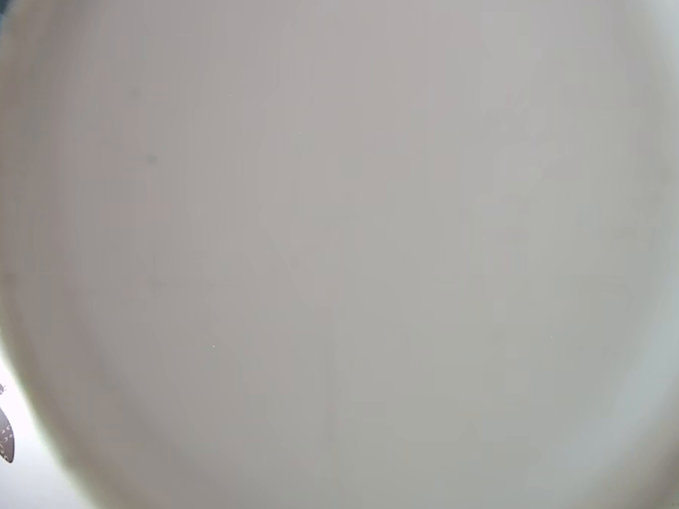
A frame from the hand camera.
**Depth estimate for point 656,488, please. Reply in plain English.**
Point 656,488 is at a depth of 7.0 centimetres.

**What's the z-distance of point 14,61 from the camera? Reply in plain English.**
In camera coordinates, point 14,61 has a depth of 8.3 centimetres.

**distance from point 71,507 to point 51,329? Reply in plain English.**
Taking depth into account, point 71,507 and point 51,329 are 87.9 centimetres apart.

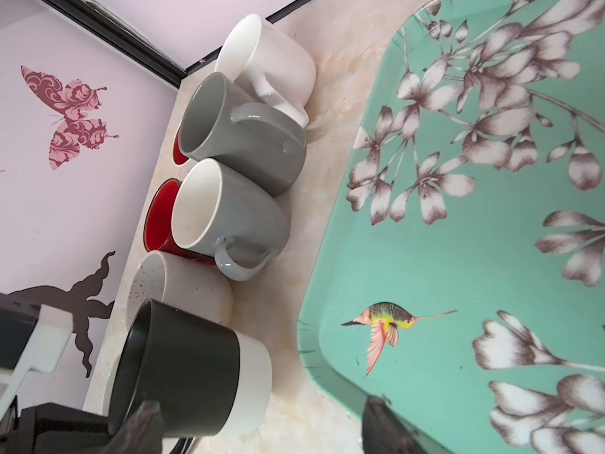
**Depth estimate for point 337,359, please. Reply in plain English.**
Point 337,359 is at a depth of 26.8 centimetres.

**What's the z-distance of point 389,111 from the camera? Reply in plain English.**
In camera coordinates, point 389,111 has a depth of 30.7 centimetres.

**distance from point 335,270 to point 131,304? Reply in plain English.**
Taking depth into account, point 335,270 and point 131,304 are 23.7 centimetres apart.

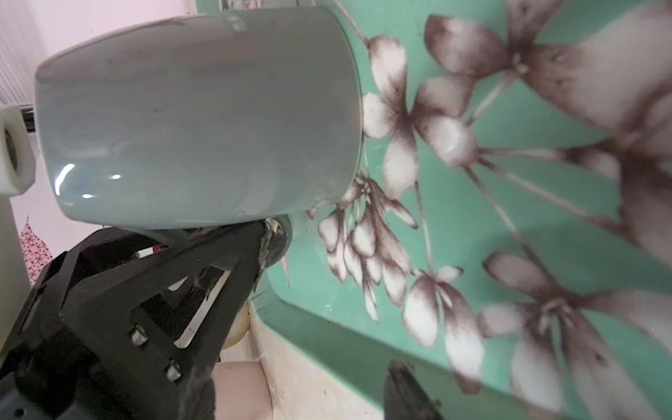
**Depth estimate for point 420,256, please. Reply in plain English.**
Point 420,256 is at a depth of 12.9 centimetres.

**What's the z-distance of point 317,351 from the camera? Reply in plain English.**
In camera coordinates, point 317,351 has a depth of 19.3 centimetres.

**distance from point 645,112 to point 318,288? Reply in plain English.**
Taking depth into account, point 645,112 and point 318,288 are 17.1 centimetres apart.

